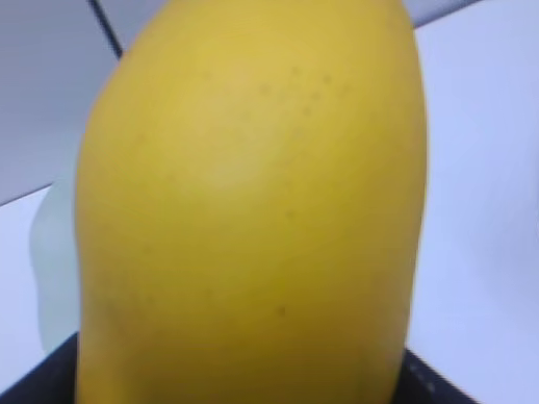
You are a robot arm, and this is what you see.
Per the wrist feed, pointing the jaws at the yellow mango at (250,238) needs a move up.
